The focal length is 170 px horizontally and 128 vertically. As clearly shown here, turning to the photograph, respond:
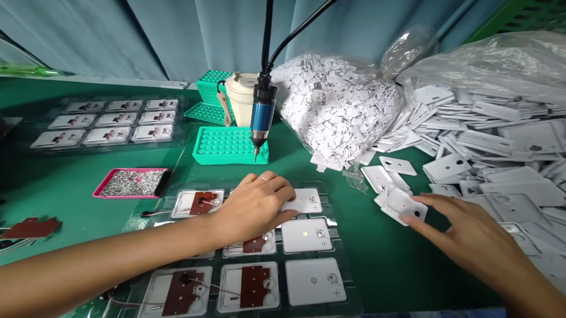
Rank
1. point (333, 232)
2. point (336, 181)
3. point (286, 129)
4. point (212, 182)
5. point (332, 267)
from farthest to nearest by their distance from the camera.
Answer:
1. point (286, 129)
2. point (336, 181)
3. point (212, 182)
4. point (333, 232)
5. point (332, 267)

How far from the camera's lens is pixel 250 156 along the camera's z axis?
306mm

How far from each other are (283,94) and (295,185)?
0.261m

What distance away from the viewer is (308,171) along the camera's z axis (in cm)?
35.7

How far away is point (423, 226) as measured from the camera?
0.820 ft

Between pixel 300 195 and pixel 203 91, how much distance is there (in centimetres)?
40.7

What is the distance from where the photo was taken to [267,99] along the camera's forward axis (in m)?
0.211

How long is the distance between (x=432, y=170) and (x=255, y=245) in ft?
1.277

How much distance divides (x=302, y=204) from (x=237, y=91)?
0.925 feet

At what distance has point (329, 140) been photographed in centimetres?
35.2

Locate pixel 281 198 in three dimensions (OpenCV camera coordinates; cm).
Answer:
(-0.2, 6.8, 22.3)

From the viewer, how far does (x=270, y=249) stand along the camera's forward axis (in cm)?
24.3

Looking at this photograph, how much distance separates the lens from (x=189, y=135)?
0.375 meters

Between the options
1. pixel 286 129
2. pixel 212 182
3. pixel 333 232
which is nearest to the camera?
pixel 333 232

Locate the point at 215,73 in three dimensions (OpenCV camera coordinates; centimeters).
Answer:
(-17.4, -29.4, 41.2)

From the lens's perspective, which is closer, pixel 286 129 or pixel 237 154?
pixel 237 154

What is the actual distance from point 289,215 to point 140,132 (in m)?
0.366

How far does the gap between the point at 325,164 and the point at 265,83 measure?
0.244 m

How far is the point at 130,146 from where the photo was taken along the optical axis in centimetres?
31.8

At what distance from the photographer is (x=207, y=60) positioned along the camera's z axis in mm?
451

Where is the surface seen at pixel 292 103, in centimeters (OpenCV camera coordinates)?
(1.9, -15.6, 35.1)

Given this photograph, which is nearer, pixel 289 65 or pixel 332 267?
pixel 332 267
